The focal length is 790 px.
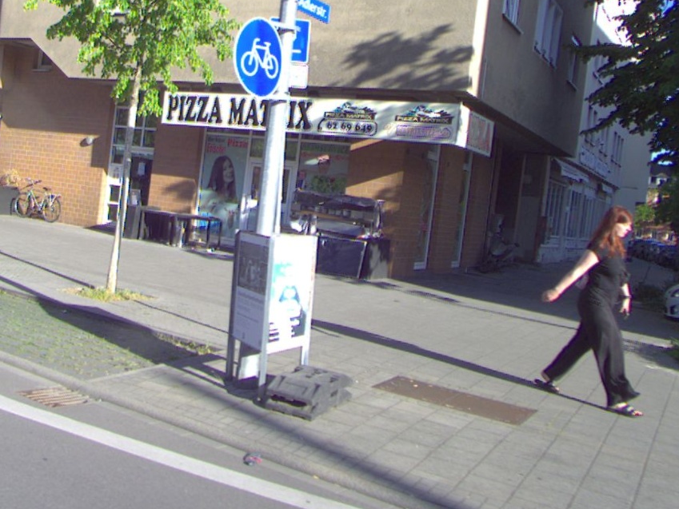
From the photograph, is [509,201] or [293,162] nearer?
[293,162]

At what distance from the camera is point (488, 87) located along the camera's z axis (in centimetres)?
1652

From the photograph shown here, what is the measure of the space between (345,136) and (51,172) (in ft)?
31.3

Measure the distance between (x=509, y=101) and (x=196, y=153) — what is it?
24.1ft

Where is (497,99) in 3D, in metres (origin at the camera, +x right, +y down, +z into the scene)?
(3.25, -3.15, 17.30)

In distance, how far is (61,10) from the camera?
9522 mm

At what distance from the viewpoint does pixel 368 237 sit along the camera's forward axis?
54.8 feet

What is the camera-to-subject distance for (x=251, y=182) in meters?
18.9

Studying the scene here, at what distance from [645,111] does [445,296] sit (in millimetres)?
9473

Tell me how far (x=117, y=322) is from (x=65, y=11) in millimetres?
3907

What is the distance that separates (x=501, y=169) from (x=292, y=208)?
37.3 ft

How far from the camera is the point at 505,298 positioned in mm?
17182

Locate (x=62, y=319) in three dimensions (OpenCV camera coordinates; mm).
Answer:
(-3207, 743, 8842)

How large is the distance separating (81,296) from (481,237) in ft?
50.5

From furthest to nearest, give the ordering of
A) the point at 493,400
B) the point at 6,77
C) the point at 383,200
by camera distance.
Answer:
the point at 6,77 → the point at 383,200 → the point at 493,400

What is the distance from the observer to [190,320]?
9356mm

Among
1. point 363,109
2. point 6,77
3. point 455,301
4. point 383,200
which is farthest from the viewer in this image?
point 6,77

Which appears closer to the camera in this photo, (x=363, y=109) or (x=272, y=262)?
(x=272, y=262)

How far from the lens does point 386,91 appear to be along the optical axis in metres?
16.0

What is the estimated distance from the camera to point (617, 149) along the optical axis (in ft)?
150

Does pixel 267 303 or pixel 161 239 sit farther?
pixel 161 239

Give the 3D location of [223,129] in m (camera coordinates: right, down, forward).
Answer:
(-2.62, -2.71, 17.61)

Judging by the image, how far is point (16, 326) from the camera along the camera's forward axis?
813cm
